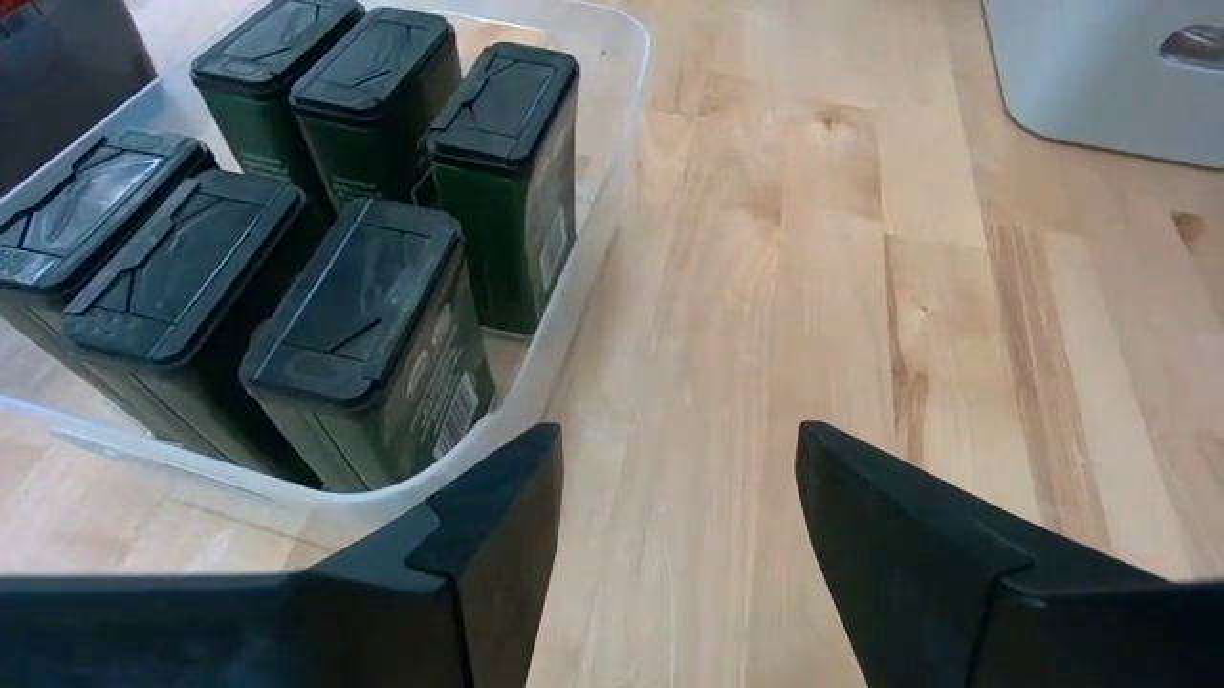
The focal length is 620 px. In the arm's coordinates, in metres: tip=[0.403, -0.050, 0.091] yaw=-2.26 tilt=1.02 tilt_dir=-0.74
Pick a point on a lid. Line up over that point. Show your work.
Lid: pixel (146, 312)
Going straight down, the gripper lands at: (626, 609)
Offset right in the picture ≈ -0.110 m
Offset up in the picture ≈ 0.035 m
Picture right, in the arm's axes = (cos(yaw), sin(yaw)) = (cos(-2.26), sin(-2.26)) = (-0.636, -0.772)
Picture up, in the arm's axes = (-sin(yaw), cos(yaw)) = (0.772, -0.636)
Move = offset right × picture right + offset up × picture up = -0.110 × (-0.636, -0.772) + 0.035 × (0.772, -0.636) = (0.097, 0.063) m
Goal = tip + move = (0.403, -0.050) + (0.097, 0.063) = (0.500, 0.013) m
Distance to move = √(0.097² + 0.063²) = 0.116 m
Lined up already (within 0.02 m)? 0.116 ≥ 0.02, so no
